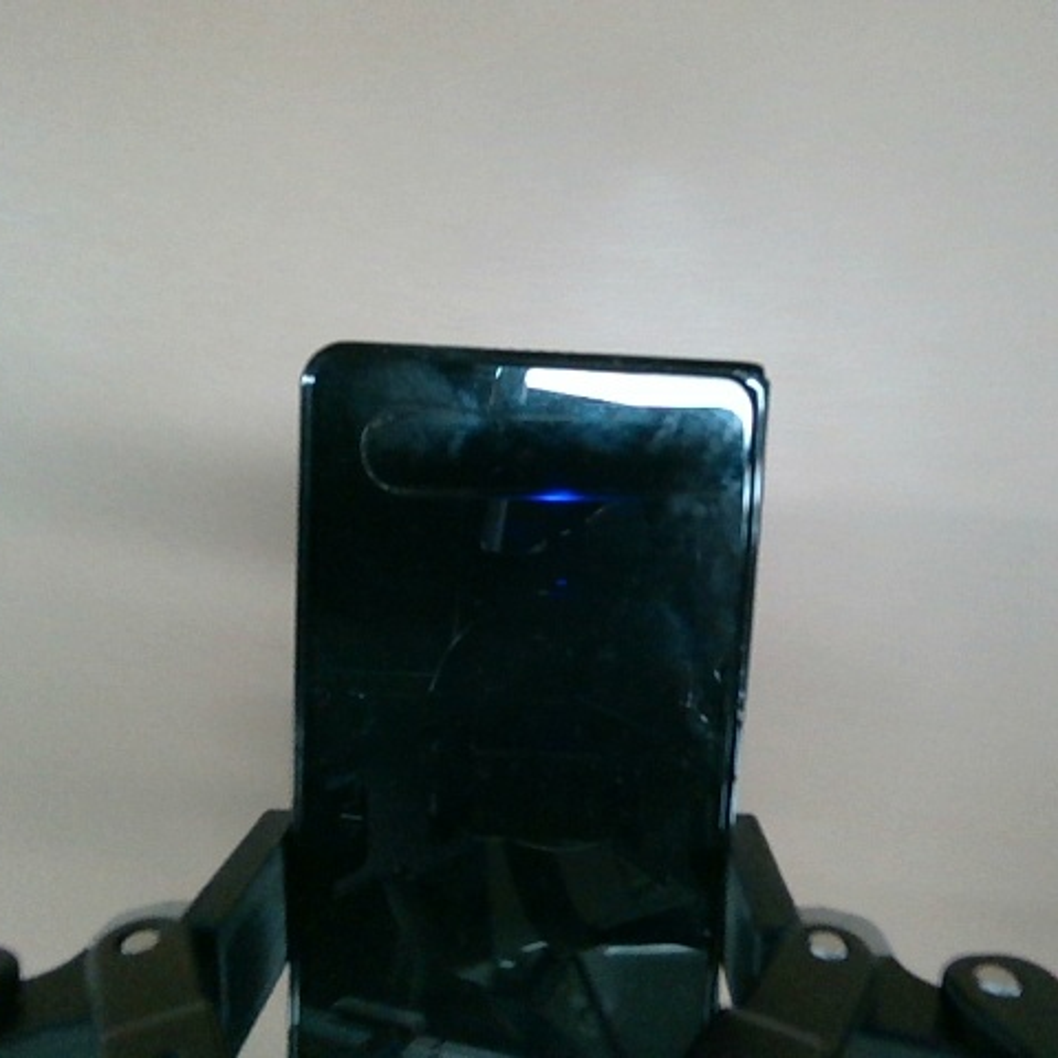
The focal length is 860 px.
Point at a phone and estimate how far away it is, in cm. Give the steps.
Position in the image: (530, 541)
Opposite edges: (298, 699), (741, 712)
Size in pixels = √((741 - 298)² + (712 - 699)²) = 443 px
True size ≈ 7.0 cm
Depth = focal length × true size / size in pixels = 860 × 7.0 / 443 = 13.6 cm
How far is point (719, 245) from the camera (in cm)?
27.1
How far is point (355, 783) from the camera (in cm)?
13.4
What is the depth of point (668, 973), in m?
0.137
